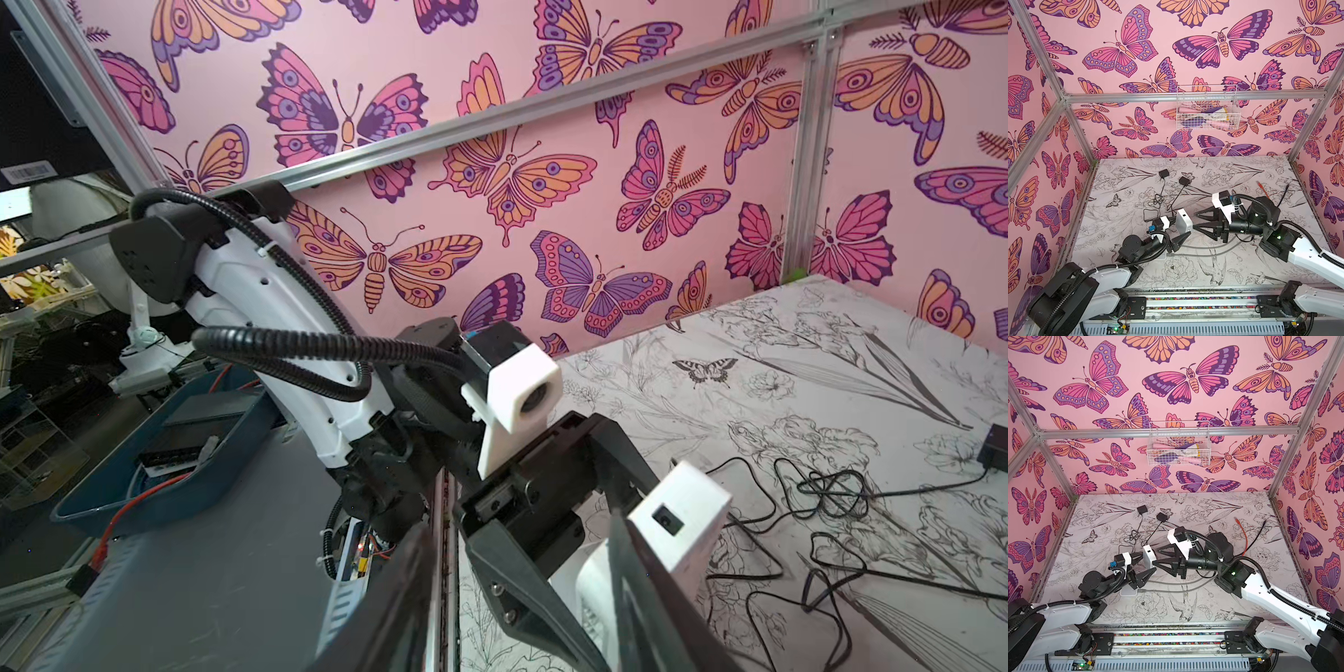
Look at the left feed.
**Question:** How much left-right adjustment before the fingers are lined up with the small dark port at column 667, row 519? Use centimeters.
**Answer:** It comes to 5.8cm to the right.

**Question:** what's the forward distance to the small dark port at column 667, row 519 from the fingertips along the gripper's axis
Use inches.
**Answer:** About 1.4in along the axis.

